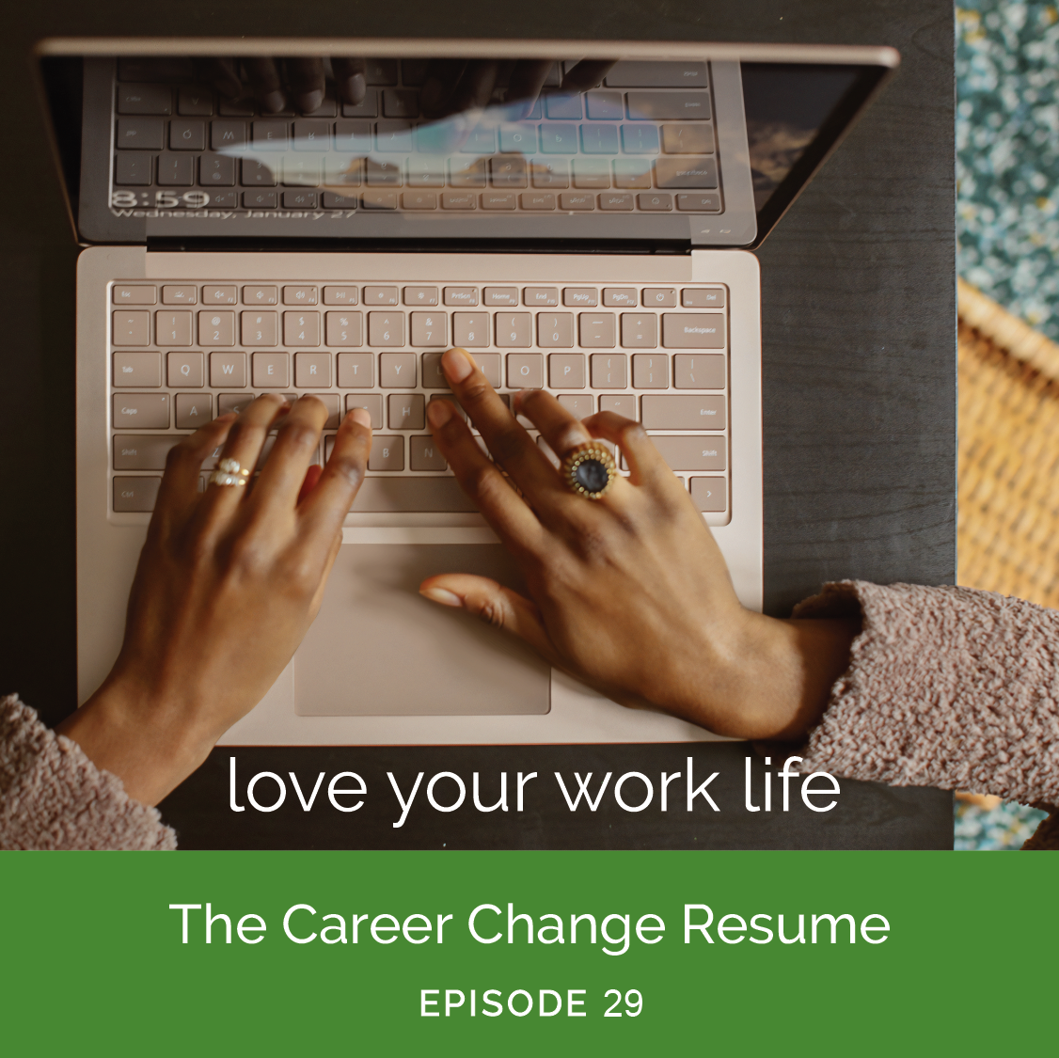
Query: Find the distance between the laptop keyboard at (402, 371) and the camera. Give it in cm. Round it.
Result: Its depth is about 38 centimeters.
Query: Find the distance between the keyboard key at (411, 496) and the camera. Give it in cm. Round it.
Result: Its depth is about 38 centimeters.
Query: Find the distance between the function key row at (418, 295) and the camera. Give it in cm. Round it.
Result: Its depth is about 38 centimeters.
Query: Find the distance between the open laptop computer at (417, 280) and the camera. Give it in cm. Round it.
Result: Its depth is about 38 centimeters.
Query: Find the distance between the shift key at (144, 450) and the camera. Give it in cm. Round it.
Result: Its depth is about 38 centimeters.
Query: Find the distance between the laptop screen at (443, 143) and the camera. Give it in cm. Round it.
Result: Its depth is about 36 centimeters.
